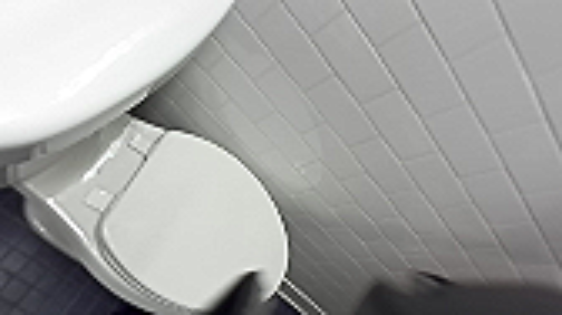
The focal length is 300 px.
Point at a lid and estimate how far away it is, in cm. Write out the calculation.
Location: (192, 232)
Opposite edges: (160, 292), (250, 171)
Apparent size = √((250 - 160)² + (292 - 171)²) = 151 px
Physical size ≈ 34.0 cm
Depth = focal length · physical size / apparent size = 300 · 34.0 / 151 = 67.5 cm
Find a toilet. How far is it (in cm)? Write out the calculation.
Location: (148, 202)
Opposite edges: (104, 284), (211, 146)
Apparent size = √((211 - 104)² + (284 - 146)²) = 175 px
Physical size ≈ 35.5 cm
Depth = focal length · physical size / apparent size = 300 · 35.5 / 175 = 60.9 cm
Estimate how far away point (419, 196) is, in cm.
63.7
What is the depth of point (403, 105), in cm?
51.4
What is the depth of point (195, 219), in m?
0.671
